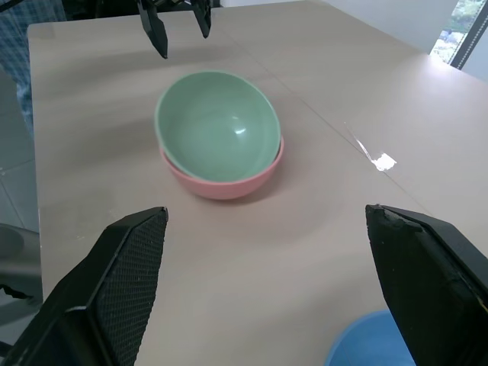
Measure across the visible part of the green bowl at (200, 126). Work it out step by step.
Real size ~ 13.2 cm
Edges: (155, 126), (279, 126)
Size in the image = 279 - 155 = 124 px
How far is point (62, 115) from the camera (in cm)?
42.7
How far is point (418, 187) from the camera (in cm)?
37.9
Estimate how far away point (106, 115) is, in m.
0.43
